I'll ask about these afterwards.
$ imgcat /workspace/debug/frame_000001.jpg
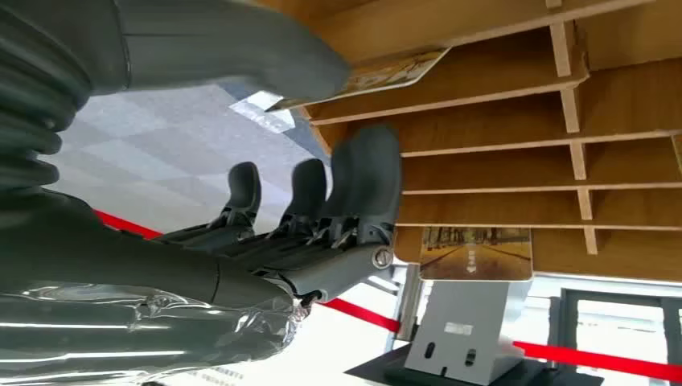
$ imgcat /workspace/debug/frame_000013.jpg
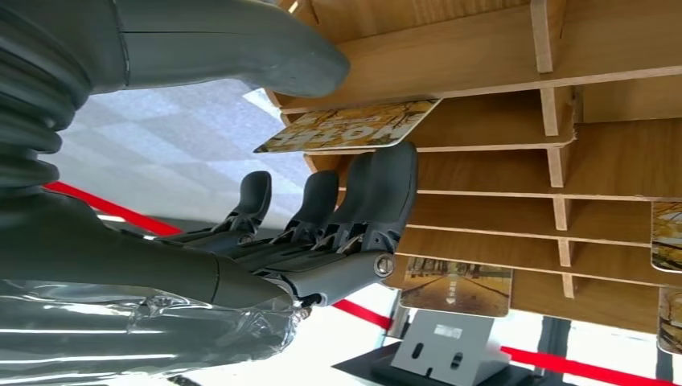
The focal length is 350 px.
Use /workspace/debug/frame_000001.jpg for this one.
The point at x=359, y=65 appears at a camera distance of 0.16 m.
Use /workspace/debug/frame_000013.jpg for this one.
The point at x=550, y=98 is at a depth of 0.13 m.
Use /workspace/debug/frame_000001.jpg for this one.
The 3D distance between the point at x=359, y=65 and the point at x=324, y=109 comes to 0.03 m.
